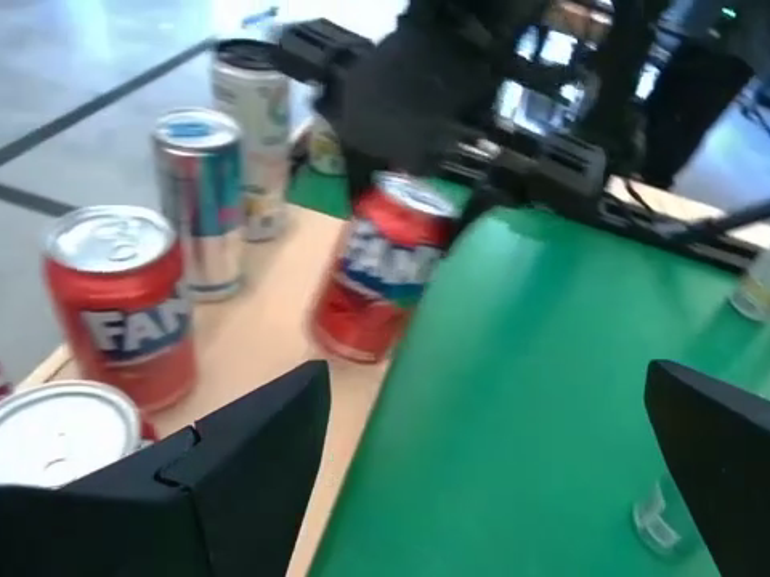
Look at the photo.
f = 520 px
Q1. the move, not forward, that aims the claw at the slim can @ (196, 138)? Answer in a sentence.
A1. Translate 167 millimeters to the left and 36 millimeters up.

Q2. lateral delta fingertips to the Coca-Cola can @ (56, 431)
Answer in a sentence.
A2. It comes to 150 millimeters to the left.

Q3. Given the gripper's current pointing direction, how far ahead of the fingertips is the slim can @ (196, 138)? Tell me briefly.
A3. Something like 245 millimeters.

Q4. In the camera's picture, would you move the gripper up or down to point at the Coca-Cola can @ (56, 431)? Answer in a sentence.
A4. That's a move down.

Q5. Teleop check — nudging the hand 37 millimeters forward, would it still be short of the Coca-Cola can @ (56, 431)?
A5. Yes

